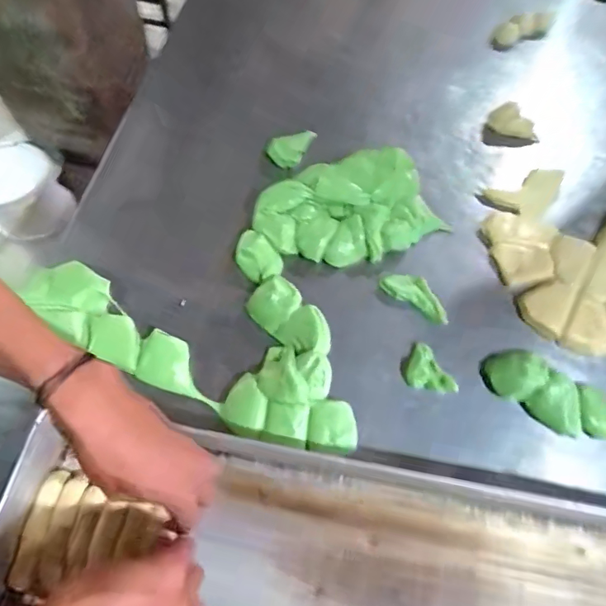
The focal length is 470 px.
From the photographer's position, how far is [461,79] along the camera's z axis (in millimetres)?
827

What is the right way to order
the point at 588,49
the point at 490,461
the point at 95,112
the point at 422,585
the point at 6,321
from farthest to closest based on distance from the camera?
the point at 95,112
the point at 588,49
the point at 490,461
the point at 422,585
the point at 6,321

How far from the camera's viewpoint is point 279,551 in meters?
0.43

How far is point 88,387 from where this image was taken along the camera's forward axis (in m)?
0.33

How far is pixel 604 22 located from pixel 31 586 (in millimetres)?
1229

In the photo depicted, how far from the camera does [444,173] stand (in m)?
0.68

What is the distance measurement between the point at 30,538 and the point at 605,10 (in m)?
1.22

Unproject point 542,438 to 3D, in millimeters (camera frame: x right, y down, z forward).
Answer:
(249, 141, 483)

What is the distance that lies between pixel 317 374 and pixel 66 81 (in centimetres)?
142.7

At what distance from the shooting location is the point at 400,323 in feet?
1.75

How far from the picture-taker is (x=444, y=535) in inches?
17.17

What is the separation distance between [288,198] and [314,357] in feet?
0.70

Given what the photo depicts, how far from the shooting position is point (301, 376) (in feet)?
1.56

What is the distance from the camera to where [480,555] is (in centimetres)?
43.1

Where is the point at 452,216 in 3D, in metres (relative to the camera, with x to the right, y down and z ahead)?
(0.202, -0.117, 0.629)

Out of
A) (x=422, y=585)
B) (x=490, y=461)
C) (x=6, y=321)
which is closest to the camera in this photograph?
(x=6, y=321)

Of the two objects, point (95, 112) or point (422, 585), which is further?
point (95, 112)

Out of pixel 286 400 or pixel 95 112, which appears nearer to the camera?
pixel 286 400

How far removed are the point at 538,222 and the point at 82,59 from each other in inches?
53.90

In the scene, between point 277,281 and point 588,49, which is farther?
point 588,49

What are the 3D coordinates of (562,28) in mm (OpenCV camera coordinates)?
(507, -536, 908)

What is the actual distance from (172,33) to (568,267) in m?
2.04

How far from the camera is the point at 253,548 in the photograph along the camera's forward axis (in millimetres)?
428
